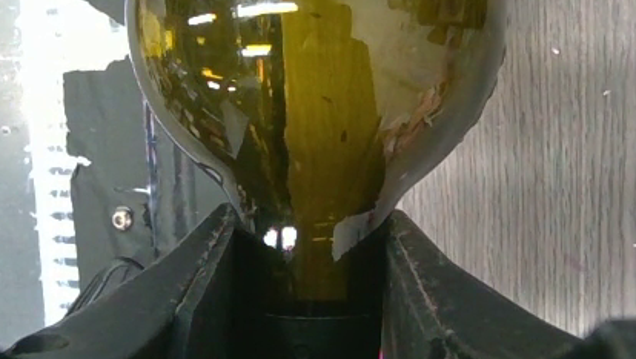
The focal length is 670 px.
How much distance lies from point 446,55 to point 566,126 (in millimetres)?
152

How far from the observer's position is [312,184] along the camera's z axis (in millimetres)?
112

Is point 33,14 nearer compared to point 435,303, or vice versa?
point 435,303

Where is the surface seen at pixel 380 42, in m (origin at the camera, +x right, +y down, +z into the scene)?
(0.010, -0.022, 0.104)

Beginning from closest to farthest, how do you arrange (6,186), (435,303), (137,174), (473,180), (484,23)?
(435,303)
(484,23)
(473,180)
(137,174)
(6,186)

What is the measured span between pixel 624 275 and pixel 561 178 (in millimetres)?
42

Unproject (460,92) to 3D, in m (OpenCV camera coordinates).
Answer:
(0.025, -0.015, 0.114)

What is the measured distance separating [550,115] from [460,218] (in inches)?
2.06

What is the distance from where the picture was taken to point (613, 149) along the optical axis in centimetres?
24.0

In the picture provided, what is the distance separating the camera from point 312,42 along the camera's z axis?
4.01 inches

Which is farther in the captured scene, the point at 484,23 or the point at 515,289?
the point at 515,289

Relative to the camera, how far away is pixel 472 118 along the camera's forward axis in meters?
0.123

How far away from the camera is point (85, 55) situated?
0.999 feet

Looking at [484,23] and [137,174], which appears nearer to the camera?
[484,23]

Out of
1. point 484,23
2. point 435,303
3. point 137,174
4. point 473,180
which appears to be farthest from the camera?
point 137,174

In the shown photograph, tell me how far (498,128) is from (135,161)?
0.160m

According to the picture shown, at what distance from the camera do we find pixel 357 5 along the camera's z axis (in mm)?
101

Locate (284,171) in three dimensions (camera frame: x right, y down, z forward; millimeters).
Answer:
(-5, -2, 111)

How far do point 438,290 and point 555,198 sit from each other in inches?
6.66

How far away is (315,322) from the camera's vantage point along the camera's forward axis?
11.5 centimetres

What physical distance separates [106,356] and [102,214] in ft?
0.839

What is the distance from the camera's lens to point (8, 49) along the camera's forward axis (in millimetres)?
318

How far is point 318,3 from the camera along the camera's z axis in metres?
0.100
